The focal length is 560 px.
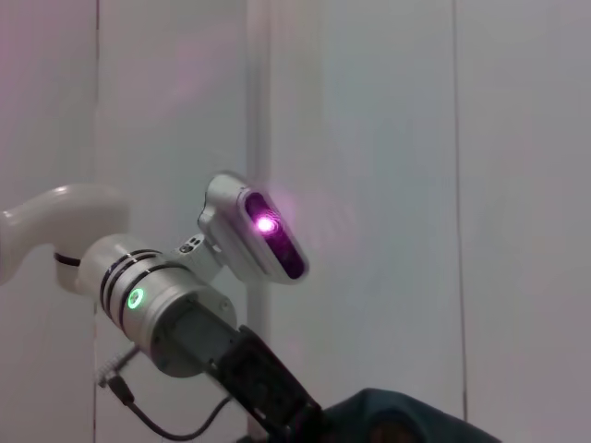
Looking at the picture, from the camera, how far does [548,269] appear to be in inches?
20.49

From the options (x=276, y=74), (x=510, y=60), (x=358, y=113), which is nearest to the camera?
(x=510, y=60)

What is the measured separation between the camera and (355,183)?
89.5 centimetres

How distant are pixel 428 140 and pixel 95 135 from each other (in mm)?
975

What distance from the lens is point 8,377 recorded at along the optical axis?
4.376 ft

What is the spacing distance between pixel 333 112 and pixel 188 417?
0.848m

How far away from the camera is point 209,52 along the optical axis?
144.0 cm

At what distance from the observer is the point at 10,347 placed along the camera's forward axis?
134.1cm

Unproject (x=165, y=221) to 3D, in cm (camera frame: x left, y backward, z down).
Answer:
(34.3, -141.1, -0.7)

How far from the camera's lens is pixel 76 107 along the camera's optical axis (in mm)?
1404

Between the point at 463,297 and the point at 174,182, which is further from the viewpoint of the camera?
the point at 174,182

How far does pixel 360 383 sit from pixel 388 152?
14.29 inches

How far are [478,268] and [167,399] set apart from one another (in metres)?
1.000

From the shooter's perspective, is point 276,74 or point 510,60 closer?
point 510,60

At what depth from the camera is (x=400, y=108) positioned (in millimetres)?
765

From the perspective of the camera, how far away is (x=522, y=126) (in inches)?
21.60

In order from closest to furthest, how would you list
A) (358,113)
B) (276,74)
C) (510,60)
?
(510,60), (358,113), (276,74)

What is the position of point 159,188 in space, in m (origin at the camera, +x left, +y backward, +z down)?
(0.360, -1.415, -0.088)

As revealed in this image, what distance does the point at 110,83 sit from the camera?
1.413m

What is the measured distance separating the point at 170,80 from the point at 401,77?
0.831m

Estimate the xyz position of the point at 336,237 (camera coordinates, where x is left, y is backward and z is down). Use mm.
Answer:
(-60, -965, 24)

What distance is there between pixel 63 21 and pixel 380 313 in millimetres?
1119

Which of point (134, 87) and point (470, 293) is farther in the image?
point (134, 87)
